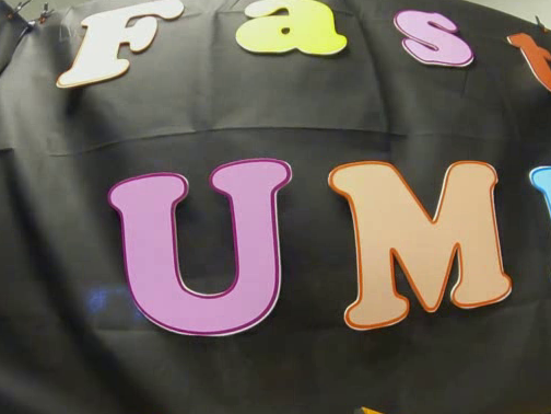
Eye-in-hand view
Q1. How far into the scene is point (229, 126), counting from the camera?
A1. Approximately 0.646 m.

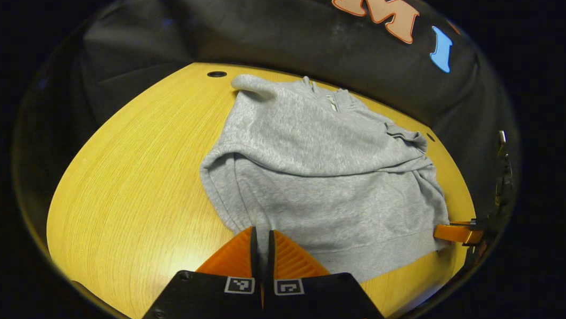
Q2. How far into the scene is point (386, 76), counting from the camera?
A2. Approximately 0.432 m.

